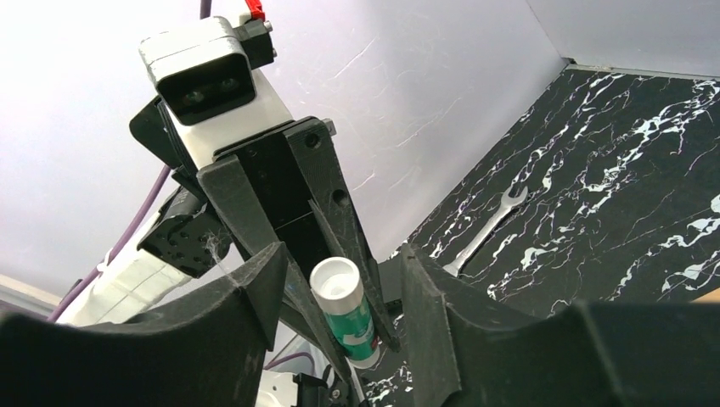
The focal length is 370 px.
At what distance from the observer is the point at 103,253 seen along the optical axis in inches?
26.85

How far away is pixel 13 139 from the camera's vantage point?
1.893 feet

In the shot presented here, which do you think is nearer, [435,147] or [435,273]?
[435,273]

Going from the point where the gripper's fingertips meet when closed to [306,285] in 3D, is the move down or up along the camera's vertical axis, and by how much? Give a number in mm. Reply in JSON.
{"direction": "down", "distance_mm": 21}

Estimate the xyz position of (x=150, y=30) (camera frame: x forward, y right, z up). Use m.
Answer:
(0.569, -0.328, 0.277)

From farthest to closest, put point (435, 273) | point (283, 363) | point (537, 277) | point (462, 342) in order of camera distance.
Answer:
point (283, 363) > point (537, 277) > point (435, 273) > point (462, 342)

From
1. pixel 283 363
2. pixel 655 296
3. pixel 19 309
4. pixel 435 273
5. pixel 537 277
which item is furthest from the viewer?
pixel 283 363

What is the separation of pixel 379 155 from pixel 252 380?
0.68 meters

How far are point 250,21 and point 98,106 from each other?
1.842 ft

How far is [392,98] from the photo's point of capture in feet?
2.35

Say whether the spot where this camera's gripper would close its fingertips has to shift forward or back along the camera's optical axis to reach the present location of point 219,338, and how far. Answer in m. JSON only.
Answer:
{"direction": "back", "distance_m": 0.076}

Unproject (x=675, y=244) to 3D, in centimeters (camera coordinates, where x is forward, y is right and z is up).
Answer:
(42.6, 36.9, -4.4)

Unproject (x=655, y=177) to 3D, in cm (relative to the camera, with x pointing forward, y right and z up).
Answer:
(48.7, 39.5, 4.0)

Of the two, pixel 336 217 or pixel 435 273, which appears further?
pixel 336 217

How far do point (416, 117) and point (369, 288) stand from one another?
2.021 feet

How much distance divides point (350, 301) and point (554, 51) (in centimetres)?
84.0

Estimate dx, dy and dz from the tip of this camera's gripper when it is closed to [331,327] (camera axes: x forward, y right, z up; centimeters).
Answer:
(1.1, -0.5, -3.5)

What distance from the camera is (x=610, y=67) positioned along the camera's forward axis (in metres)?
0.67

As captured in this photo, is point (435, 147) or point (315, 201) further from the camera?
point (435, 147)

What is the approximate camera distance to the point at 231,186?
182 millimetres

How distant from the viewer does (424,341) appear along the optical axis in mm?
92

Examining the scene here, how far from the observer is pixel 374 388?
0.62 meters

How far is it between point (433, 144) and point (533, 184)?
0.743 ft

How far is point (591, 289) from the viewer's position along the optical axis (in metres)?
0.46

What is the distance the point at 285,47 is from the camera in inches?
24.73

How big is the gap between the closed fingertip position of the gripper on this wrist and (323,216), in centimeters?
4.5

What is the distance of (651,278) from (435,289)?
1.521ft
